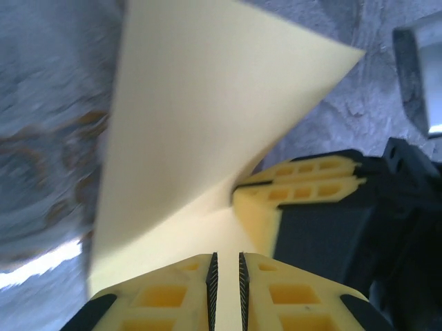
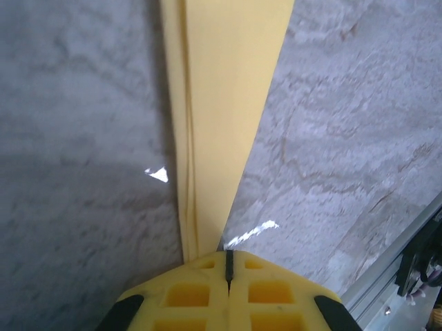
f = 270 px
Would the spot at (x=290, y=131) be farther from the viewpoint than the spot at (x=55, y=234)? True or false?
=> true
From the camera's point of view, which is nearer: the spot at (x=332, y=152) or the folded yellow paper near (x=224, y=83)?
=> The nearer one is the folded yellow paper near (x=224, y=83).
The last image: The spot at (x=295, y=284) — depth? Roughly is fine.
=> Looks like 7 centimeters.
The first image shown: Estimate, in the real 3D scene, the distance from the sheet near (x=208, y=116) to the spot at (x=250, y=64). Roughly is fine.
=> The distance is about 4 centimeters.
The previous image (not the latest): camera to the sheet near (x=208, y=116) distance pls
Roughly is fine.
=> Roughly 13 centimeters.
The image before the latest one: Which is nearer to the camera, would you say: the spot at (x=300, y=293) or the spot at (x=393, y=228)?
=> I'd say the spot at (x=300, y=293).
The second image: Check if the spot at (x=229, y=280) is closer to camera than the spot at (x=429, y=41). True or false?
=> true
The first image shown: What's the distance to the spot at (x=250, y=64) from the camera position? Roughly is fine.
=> Maybe 14 centimeters.
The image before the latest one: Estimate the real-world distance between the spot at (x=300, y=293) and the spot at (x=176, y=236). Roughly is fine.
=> roughly 8 centimeters
